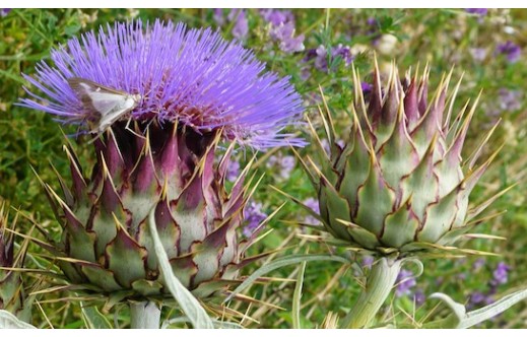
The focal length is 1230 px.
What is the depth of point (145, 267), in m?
0.35
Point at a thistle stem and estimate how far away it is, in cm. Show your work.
Position in the image: (373, 293)
Edge pixels: (351, 328), (394, 259)
Span in pixels = sqrt((394 - 351)^2 + (328 - 259)^2) = 81 px
Physical span ≈ 2.5 cm
Depth = focal length * physical span / span in pixels = 1230 * 2.5 / 81 = 38.0 cm
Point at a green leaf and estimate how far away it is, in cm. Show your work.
Position in the image: (282, 264)
Edge pixels: (223, 300), (350, 261)
Span in pixels = sqrt((350 - 223)^2 + (300 - 261)^2) = 133 px
Physical span ≈ 3.9 cm
Depth = focal length * physical span / span in pixels = 1230 * 3.9 / 133 = 36.1 cm
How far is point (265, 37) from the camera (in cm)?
47.2
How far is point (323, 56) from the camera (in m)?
0.46
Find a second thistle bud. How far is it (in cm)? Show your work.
Position in the image: (398, 167)
Edge pixels: (374, 251), (426, 68)
Span in pixels = sqrt((426 - 374)^2 + (251 - 68)^2) = 190 px
Physical span ≈ 5.7 cm
Depth = focal length * physical span / span in pixels = 1230 * 5.7 / 190 = 36.9 cm
